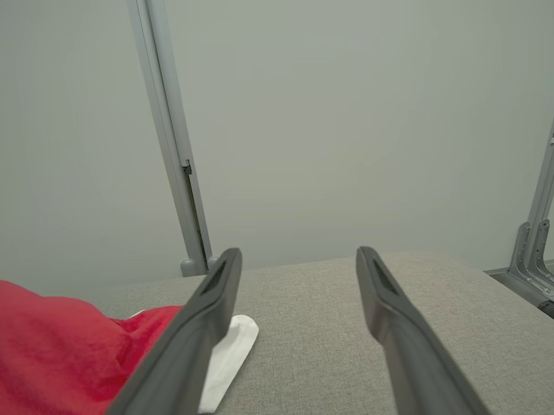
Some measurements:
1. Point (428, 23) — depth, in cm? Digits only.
62.9
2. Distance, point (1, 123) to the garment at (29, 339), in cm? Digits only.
64.1
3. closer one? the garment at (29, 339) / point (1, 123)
garment at (29, 339)
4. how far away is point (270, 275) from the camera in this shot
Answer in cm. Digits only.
42.3
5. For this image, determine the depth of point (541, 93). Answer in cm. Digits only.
67.8
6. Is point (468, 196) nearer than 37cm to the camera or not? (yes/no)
no
